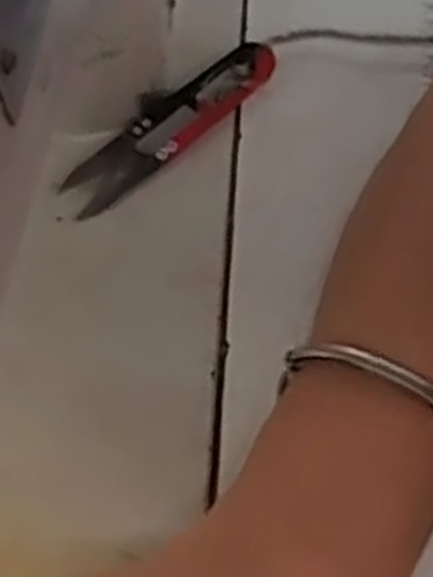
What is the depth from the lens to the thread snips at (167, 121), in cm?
40.0
